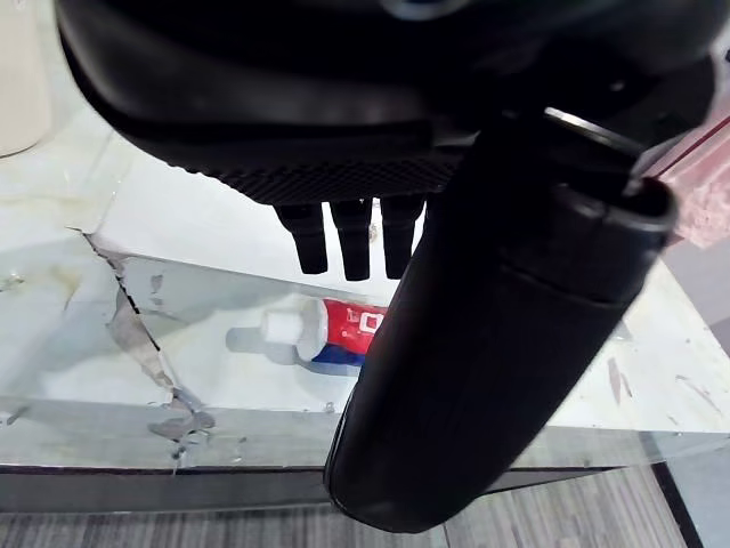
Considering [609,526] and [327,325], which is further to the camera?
[609,526]

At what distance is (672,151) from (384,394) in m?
0.823

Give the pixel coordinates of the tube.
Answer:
[329, 336]

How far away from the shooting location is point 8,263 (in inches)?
6.17

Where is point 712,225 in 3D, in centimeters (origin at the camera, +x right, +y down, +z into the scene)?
(66.8, -12.9, 68.1)

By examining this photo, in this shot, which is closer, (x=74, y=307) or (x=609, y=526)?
(x=74, y=307)

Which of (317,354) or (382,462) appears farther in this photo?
(317,354)

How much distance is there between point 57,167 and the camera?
194 millimetres

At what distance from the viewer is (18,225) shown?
0.168m

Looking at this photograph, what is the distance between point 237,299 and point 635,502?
1.684m

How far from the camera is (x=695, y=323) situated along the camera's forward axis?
1.448ft

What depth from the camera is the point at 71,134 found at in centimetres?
21.0

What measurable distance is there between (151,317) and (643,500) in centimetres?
175.4

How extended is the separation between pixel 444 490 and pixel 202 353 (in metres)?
0.146

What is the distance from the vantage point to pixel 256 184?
2.78 inches

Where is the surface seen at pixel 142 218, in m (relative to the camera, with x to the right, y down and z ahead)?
(-0.138, -0.041, 0.201)

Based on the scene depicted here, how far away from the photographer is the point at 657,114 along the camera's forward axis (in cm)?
4.6

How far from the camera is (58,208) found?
181mm
